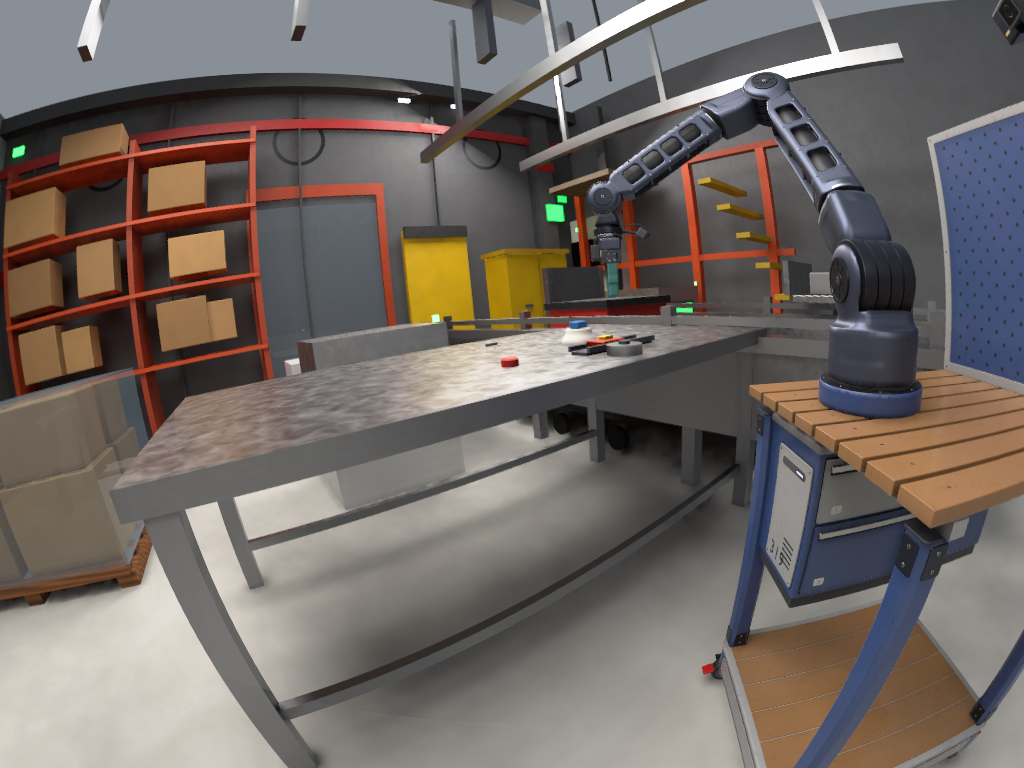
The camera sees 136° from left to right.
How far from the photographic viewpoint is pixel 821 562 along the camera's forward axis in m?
0.58

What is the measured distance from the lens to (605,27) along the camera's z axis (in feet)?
6.24

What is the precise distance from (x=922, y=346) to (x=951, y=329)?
64.0cm

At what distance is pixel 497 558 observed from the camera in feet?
5.62

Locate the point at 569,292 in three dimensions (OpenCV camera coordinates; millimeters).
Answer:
(437, -696, 3210)

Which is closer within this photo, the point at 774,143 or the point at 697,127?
the point at 697,127

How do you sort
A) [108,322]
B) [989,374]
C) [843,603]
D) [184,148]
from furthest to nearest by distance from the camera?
[108,322] > [184,148] > [843,603] > [989,374]

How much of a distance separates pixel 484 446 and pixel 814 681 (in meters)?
2.66

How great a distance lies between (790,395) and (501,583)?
4.143 ft

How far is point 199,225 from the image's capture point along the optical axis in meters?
3.45

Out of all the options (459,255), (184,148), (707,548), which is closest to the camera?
(707,548)

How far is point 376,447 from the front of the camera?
2.420 ft

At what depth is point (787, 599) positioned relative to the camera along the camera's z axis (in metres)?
0.63

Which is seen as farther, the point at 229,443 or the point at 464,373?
the point at 464,373

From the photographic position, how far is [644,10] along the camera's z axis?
1667 millimetres

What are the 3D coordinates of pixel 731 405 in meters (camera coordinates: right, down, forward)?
(1.010, 0.099, 1.807)

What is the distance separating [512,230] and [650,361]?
209.96 inches

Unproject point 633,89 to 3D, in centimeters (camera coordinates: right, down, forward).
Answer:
(179.2, -434.5, 515.8)

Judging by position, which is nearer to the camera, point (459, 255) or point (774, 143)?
point (774, 143)

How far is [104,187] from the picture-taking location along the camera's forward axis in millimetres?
2834

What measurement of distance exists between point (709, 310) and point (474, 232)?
3330 millimetres

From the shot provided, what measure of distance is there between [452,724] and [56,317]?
457.8 cm

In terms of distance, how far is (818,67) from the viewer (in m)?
1.89
